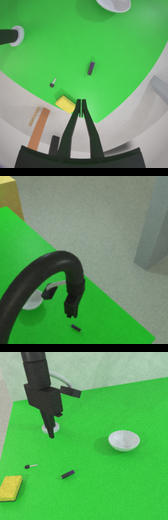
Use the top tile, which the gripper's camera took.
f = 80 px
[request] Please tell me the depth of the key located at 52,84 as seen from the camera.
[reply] roughly 30 cm
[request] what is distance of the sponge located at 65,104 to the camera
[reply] roughly 33 cm
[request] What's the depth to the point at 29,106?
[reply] roughly 143 cm
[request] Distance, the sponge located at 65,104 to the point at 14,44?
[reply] roughly 35 cm
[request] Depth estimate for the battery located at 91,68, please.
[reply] roughly 26 cm
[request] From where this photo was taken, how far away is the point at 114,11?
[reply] roughly 15 cm
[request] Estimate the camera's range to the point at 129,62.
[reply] roughly 27 cm
